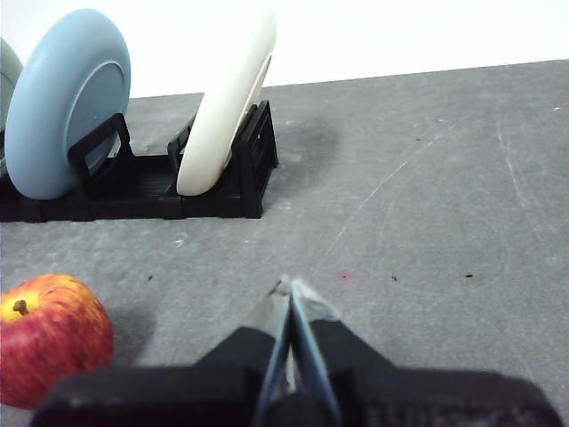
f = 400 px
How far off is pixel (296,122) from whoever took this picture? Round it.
about 0.59m
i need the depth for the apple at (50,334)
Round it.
about 0.21m
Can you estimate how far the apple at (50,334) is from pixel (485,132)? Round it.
about 0.48m
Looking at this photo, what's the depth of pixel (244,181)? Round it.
about 0.37m
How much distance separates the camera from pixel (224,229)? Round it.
about 0.38m
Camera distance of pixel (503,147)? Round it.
about 0.44m
